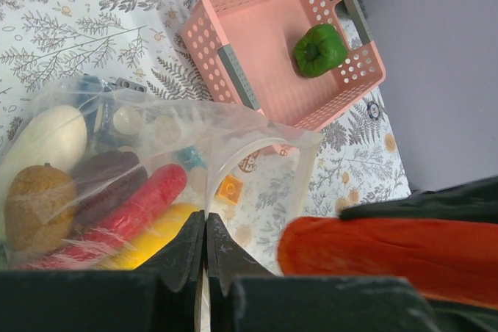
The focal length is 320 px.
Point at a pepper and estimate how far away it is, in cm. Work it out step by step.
Position in the image: (319, 50)
Edges: (308, 32), (328, 70)
Size in pixels = sqrt((328 - 308)**2 + (70 - 32)**2) = 43 px
Physical size ~ 6.7 cm
Depth = focal length * physical size / size in pixels = 320 * 6.7 / 43 = 49.9 cm
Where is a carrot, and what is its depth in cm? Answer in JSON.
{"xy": [396, 253], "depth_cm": 11.8}
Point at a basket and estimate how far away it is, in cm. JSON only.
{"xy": [205, 44], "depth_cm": 38.0}
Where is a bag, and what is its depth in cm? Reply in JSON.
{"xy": [117, 147], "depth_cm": 31.7}
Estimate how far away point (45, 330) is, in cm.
3.0
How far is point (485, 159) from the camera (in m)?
0.59
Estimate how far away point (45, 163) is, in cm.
26.7
